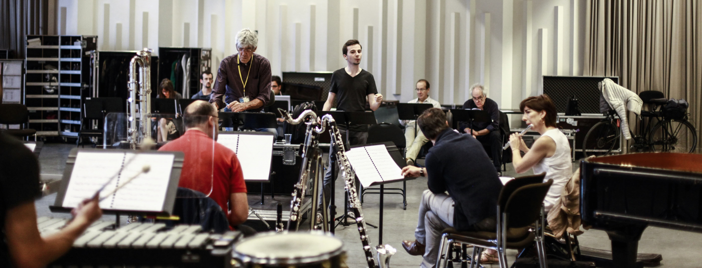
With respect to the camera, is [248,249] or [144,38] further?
[144,38]

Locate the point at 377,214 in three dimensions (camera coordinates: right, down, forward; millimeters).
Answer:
(243, 739, 5004)

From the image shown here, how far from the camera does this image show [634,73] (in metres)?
9.62

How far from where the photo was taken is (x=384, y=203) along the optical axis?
5574 mm

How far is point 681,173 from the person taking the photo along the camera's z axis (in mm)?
2572

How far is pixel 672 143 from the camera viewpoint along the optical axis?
925cm

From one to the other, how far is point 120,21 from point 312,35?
3764 mm

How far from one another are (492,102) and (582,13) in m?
3.66

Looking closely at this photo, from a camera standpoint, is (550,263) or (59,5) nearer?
(550,263)

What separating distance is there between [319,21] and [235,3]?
62.4 inches

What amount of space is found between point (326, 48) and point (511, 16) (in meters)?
3.39

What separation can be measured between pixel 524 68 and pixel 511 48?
1.45ft

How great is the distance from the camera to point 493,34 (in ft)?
33.0

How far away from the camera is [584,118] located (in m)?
8.95

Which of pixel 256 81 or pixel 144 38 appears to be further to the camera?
pixel 144 38

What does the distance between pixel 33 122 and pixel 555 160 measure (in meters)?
9.87

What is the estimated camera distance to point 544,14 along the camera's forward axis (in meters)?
9.88

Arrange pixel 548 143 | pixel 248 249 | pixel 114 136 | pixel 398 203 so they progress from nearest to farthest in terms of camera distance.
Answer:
pixel 248 249
pixel 114 136
pixel 548 143
pixel 398 203

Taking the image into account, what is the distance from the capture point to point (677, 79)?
9.62 m

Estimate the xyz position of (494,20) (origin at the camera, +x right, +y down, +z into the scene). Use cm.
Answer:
(264, -210, 1005)

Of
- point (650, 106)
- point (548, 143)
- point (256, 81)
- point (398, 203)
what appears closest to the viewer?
point (548, 143)

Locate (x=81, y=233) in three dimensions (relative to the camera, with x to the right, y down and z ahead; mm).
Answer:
(-763, 282, 1545)

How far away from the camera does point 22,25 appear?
10.7m
